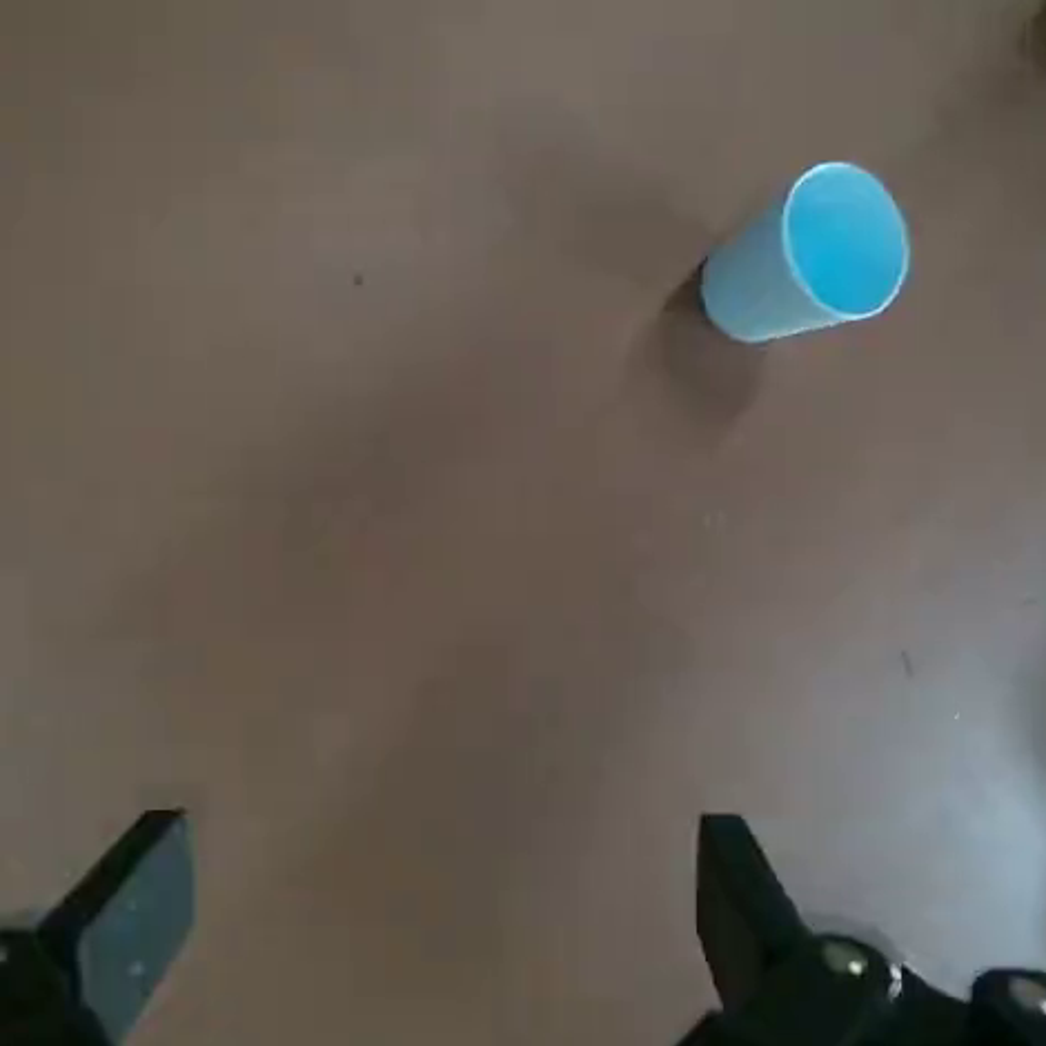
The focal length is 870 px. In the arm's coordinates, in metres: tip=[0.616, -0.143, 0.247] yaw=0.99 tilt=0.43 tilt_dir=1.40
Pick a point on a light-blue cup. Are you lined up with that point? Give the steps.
Light-blue cup: at (820, 261)
Spot straight below the gripper: (272, 678)
Gap right in the image: about 0.277 m
Gap up in the image: about 0.213 m
Image right, in the arm's axes = (cos(yaw), sin(yaw)) = (cos(0.99), sin(0.99)) = (0.549, 0.836)
Image up, in the arm's axes = (-sin(yaw), cos(yaw)) = (-0.836, 0.549)
Move = gap right * image right + gap up * image up = 0.277 * (0.549, 0.836) + 0.213 * (-0.836, 0.549) = (-0.026, 0.349) m
Target = tip + move = (0.616, -0.143) + (-0.026, 0.349) = (0.590, 0.206) m
Distance to move = sqrt((-0.026)^2 + 0.349^2) = 0.350 m
Lined up (within 0.02 m)? 0.350 >= 0.02, so no
